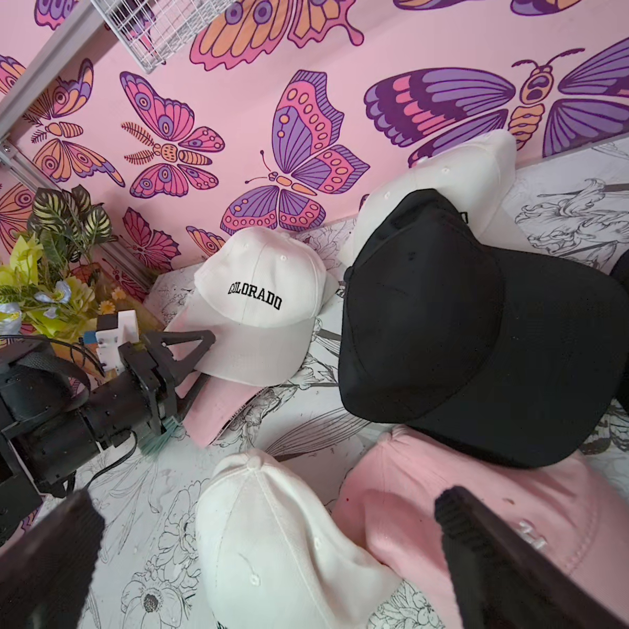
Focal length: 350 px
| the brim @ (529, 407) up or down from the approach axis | Down |
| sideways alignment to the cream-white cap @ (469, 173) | 211 mm right |
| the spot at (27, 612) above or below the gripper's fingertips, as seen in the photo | Below |
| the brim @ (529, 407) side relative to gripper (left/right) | Right |
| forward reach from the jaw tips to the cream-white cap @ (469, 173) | 331 mm |
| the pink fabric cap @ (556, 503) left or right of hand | Right |
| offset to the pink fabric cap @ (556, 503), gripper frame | 184 mm right, 116 mm down and 89 mm forward |
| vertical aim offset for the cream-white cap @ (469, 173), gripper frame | 40 mm up |
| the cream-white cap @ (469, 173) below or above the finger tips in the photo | Above |
